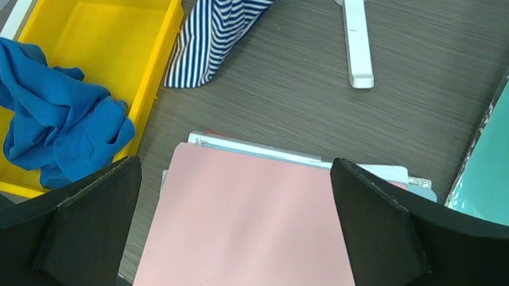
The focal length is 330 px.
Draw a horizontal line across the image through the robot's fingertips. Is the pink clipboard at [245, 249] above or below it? below
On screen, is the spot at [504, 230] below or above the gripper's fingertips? below
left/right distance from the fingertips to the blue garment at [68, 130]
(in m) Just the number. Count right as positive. -0.238
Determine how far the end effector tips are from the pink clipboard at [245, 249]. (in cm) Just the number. 29.3
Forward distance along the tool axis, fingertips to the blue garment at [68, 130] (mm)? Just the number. 207
